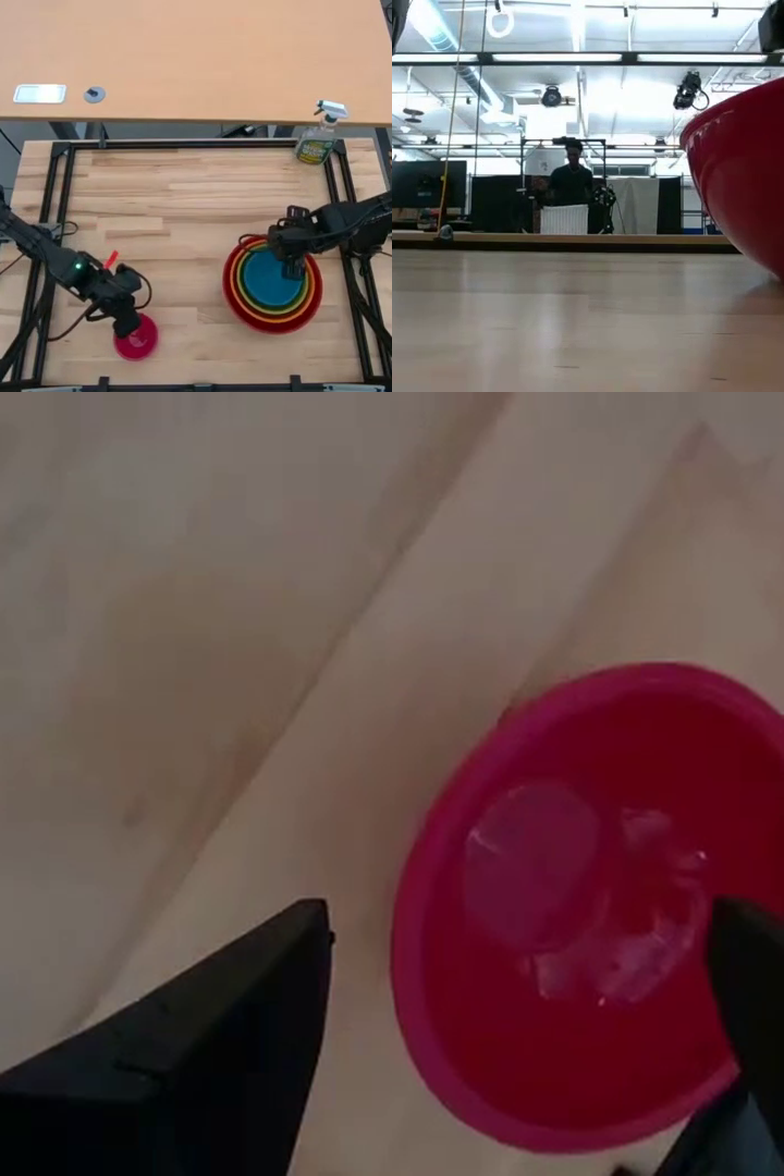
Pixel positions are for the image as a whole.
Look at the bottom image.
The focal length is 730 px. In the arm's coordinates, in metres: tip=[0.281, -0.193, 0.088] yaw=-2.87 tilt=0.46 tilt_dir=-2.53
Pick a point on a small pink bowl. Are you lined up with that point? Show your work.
Small pink bowl: pixel (608, 909)
Where the gripper would land: (361, 813)
Offset right in the picture ≈ 0.067 m
Offset up in the picture ≈ -0.031 m
Picture right, in the arm's axes = (cos(yaw), sin(yaw)) = (cos(-2.87), sin(-2.87)) = (-0.963, -0.268)
Picture up, in the arm's axes = (-sin(yaw), cos(yaw)) = (0.268, -0.963)
Move = offset right · picture right + offset up · picture up = 0.067 · (-0.963, -0.268) + (-0.031) · (0.268, -0.963) = (-0.073, 0.012) m
New position = tip + move = (0.281, -0.193) + (-0.073, 0.012) = (0.208, -0.181) m
Length of the move = √((-0.073)² + 0.012²) = 0.074 m
Lined up (within 0.02 m)? 0.074 ≥ 0.02, so no
